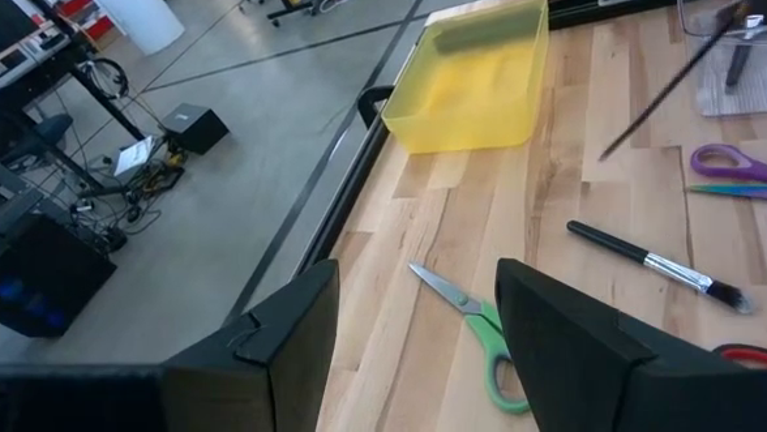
Input: Which side of the fingers is the brush located at <723, 293> on, and how far over? Answer in meters. Answer in a sentence.
Output: Seen from the wrist camera, the brush located at <723, 293> is offset from the fingertips by 0.236 m right.
Input: In this wrist-cam shot, is the silver ferrule located at <680, 273> right of the fingers? Yes or no?
Output: yes
Input: how far ahead of the gripper tips is the silver ferrule located at <680, 273> along its axis
Answer in meters. Answer in a sentence.
Output: The forward offset of the silver ferrule located at <680, 273> from the gripper's fingertips along the tool axis is 0.187 m.
Input: What is the up/down distance the TCP must travel in the tool frame to align with the brush located at <723, 293>? Answer in meters. Answer in a sentence.
Output: On the wrist cam picture, the brush located at <723, 293> is away from where the fingers aim, vertically, by 0.110 m down.
